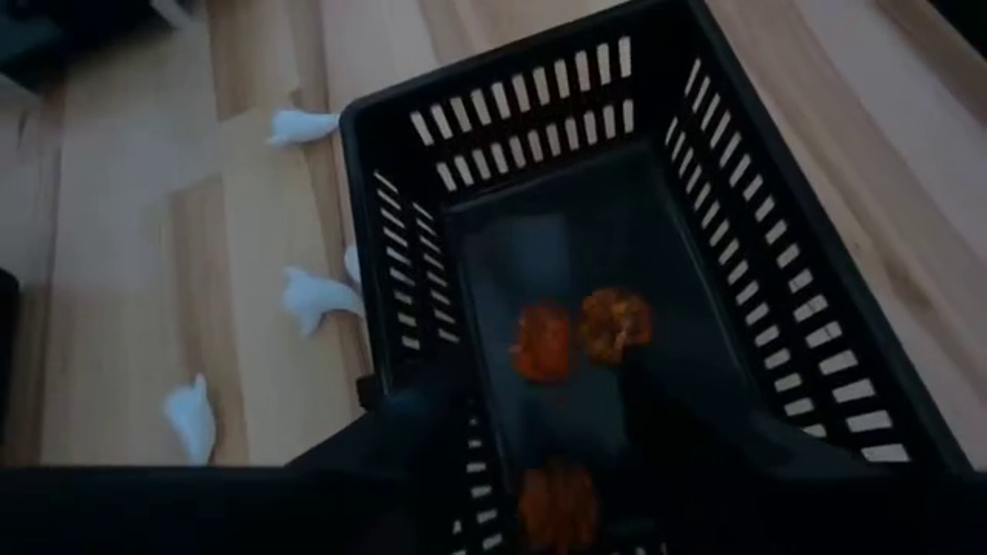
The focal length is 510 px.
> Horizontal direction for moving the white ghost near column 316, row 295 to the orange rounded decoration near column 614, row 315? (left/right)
right
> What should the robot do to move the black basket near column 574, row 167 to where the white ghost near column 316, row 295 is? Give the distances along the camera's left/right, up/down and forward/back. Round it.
left 10 cm, down 5 cm, back 0 cm
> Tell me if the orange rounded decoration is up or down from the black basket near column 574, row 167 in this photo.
down
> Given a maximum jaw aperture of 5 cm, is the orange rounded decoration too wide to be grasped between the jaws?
nope
